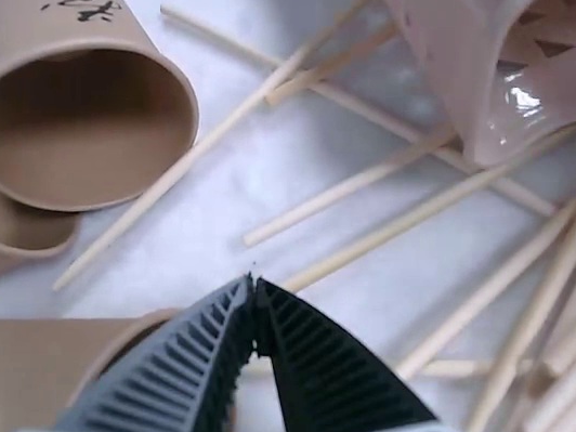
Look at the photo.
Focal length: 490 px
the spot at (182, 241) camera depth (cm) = 19
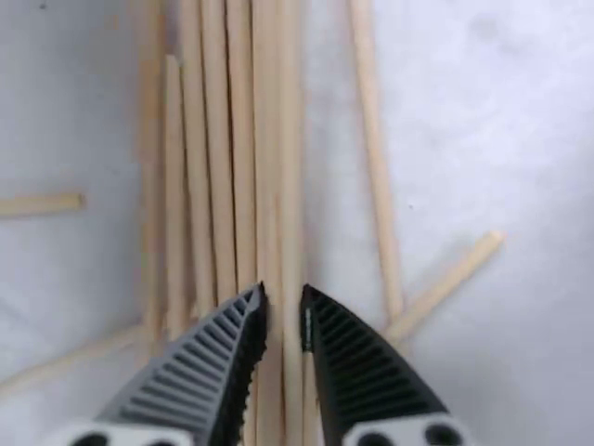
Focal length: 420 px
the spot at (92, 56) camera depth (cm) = 12
